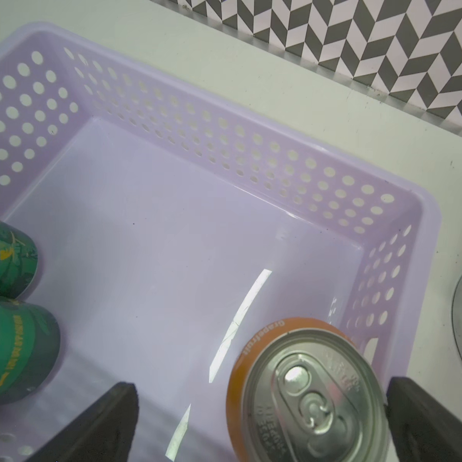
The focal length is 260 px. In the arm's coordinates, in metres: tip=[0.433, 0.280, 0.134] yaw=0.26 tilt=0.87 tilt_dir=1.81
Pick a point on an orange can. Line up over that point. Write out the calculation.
Orange can: at (312, 400)
Where the gripper would land: (254, 388)
Gap right in the image ≈ 0.021 m
Gap up in the image ≈ -0.003 m
Image right, in the arm's axes = (cos(yaw), sin(yaw)) = (cos(0.26), sin(0.26)) = (0.966, 0.257)
Image up, in the arm's axes = (-sin(yaw), cos(yaw)) = (-0.257, 0.966)
Move = gap right · image right + gap up · image up = 0.021 · (0.966, 0.257) + (-0.003) · (-0.257, 0.966) = (0.021, 0.002) m
New position = tip + move = (0.433, 0.280) + (0.021, 0.002) = (0.454, 0.282) m
Length of the move = √(0.021² + 0.002²) = 0.021 m
Lined up to begin with (within 0.02 m)? 0.021 ≥ 0.02, so no
